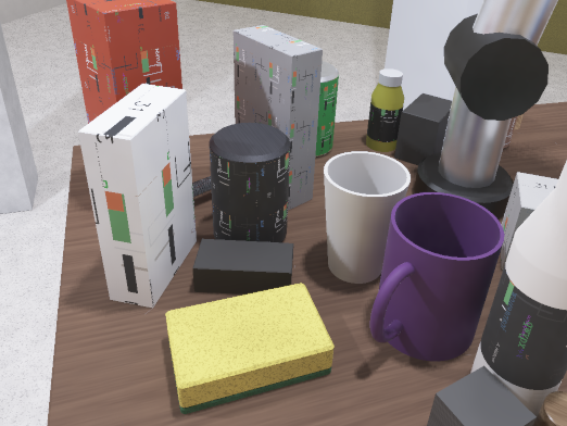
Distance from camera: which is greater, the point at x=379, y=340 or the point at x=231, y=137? the point at x=231, y=137
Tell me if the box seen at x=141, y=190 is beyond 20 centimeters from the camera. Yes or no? yes
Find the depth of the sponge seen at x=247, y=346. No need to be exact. approximately 40 centimeters
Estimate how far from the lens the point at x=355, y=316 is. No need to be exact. approximately 46 centimeters
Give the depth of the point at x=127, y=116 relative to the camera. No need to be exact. approximately 40 centimeters
